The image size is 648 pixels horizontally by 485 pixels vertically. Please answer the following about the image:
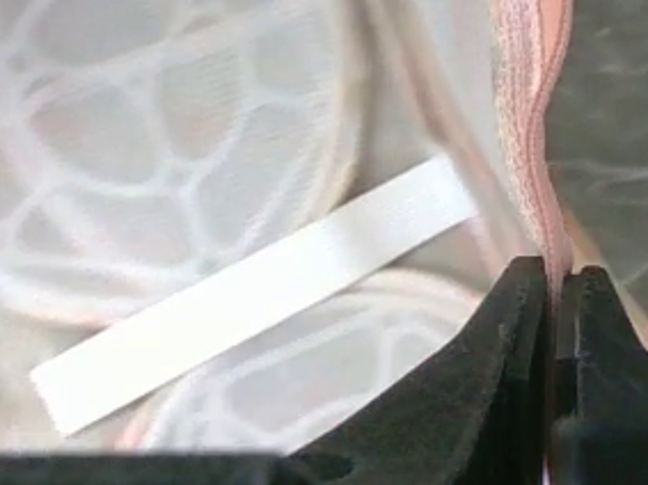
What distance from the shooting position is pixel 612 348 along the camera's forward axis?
0.330ft

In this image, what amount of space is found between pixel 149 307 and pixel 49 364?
3.5 cm

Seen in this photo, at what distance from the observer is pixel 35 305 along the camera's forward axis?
0.350 metres

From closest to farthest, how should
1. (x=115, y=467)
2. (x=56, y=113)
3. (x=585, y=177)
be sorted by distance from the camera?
(x=115, y=467)
(x=585, y=177)
(x=56, y=113)

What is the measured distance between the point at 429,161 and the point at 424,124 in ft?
0.040

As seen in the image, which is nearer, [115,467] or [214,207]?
[115,467]

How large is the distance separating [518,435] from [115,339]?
0.276 m

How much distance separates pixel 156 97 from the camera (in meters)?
0.339

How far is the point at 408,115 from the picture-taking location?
328mm

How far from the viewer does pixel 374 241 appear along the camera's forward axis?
0.332 meters

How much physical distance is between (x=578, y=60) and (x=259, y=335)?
0.447 feet

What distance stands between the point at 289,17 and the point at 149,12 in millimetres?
44

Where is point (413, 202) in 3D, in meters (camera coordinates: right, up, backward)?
(0.029, 0.013, -0.329)

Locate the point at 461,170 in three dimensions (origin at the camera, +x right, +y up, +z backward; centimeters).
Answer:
(4.5, 2.3, -32.6)

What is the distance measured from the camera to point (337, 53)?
329mm

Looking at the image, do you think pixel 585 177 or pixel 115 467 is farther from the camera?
pixel 585 177

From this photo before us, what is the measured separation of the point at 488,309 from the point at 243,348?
22.8 cm

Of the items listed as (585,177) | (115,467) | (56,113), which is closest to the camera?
(115,467)

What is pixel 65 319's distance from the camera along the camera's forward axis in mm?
349

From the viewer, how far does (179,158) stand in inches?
13.37

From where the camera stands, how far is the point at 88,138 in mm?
344

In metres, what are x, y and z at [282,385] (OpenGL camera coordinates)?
(-0.011, -0.046, -0.340)
